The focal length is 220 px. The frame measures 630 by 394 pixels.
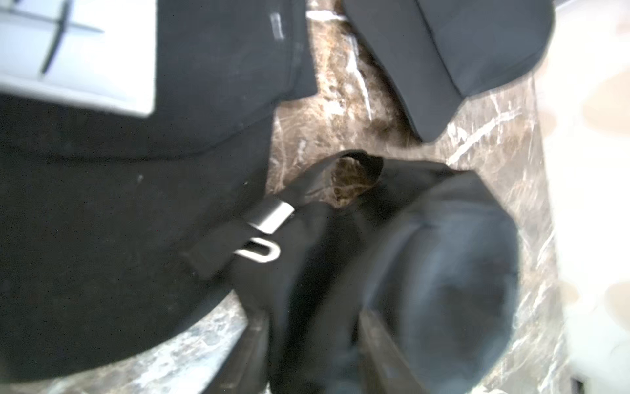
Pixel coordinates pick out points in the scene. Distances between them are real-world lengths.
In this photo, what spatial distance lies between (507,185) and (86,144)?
449 mm

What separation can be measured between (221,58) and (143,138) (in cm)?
4.4

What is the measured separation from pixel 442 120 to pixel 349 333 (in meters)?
0.232

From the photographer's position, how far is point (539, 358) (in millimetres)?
359

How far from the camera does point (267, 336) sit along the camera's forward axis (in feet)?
0.257

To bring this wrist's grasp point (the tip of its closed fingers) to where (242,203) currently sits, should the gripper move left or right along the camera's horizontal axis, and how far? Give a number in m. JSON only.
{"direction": "left", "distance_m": 0.041}

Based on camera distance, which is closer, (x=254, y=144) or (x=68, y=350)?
(x=68, y=350)

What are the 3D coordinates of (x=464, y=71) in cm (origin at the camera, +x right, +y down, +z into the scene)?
(15.4, -11.8, 22.2)

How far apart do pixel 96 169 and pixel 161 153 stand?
2.3 cm

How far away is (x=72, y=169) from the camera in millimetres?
82

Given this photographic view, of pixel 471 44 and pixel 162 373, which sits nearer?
pixel 162 373

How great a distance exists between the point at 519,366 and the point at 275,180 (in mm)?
444

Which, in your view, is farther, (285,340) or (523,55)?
(523,55)

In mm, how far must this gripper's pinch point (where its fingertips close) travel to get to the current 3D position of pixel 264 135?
101

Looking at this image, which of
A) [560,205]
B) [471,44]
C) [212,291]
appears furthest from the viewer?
[560,205]

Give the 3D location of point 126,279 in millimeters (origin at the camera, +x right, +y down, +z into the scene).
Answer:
(-76, 32, 90)

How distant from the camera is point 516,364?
0.320 m

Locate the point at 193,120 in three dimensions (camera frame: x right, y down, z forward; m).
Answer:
(-0.051, -0.031, 0.095)

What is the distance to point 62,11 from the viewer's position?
2.51 inches

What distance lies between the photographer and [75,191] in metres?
0.083

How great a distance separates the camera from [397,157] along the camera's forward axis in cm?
21.5

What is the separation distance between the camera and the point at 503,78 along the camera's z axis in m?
0.234

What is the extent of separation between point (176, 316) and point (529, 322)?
49.3 centimetres

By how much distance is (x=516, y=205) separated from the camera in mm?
341

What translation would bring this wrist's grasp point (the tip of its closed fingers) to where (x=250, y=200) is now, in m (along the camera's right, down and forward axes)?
(-0.037, -0.048, 0.037)

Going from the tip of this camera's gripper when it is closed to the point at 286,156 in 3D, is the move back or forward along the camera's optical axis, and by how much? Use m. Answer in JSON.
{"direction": "forward", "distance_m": 0.063}

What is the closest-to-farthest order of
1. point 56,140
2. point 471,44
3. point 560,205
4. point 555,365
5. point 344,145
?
point 56,140, point 344,145, point 471,44, point 555,365, point 560,205
